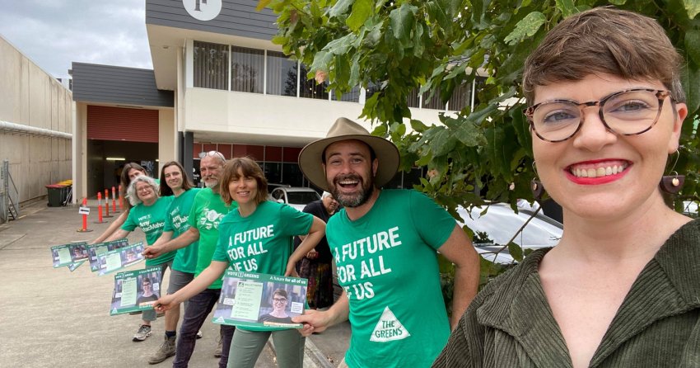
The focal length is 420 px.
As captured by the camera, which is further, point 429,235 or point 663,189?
point 429,235

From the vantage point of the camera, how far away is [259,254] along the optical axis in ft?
10.0

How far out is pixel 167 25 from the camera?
35.6 ft

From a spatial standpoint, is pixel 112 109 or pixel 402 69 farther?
pixel 112 109

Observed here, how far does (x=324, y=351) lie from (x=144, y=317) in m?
2.20

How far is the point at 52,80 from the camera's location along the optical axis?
941 inches

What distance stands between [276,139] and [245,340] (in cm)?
1198

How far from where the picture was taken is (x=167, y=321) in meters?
4.35

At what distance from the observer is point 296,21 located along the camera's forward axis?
2.19 meters

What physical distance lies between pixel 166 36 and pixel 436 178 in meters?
11.9

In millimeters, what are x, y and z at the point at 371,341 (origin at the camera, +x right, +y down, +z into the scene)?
(101, 725, 1962)

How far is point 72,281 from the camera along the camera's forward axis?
744 cm

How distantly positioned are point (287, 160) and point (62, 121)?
16.8 meters

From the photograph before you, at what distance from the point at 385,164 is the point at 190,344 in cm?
253

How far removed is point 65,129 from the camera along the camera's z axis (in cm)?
2673

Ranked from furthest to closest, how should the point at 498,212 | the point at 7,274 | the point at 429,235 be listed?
the point at 7,274 > the point at 498,212 > the point at 429,235

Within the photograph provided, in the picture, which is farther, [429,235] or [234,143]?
[234,143]

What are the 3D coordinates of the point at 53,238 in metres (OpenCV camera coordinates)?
(-7.92, 1.46, 11.35)

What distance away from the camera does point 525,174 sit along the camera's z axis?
205 centimetres

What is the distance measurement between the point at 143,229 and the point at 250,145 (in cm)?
1281

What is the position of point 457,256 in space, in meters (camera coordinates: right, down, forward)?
(0.50, 0.34, 1.99)

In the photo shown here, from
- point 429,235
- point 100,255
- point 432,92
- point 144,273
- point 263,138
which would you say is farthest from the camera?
point 263,138

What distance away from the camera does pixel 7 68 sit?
1659 centimetres
